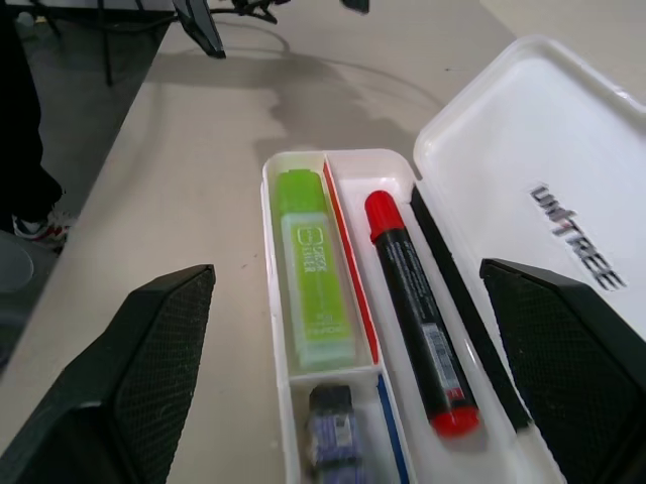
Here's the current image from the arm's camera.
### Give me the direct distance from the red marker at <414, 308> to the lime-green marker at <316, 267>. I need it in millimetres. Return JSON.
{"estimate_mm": 49}

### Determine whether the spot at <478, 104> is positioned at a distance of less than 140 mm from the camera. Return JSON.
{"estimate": false}

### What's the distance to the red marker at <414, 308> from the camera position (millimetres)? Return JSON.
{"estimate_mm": 176}

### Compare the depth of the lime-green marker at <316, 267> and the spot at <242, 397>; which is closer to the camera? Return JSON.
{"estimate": "spot at <242, 397>"}

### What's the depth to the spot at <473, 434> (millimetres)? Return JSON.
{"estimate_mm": 150}

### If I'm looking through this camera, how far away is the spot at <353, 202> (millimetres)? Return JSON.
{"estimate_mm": 239}

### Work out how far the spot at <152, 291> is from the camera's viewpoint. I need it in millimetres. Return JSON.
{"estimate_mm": 76}

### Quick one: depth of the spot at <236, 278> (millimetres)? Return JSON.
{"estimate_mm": 201}

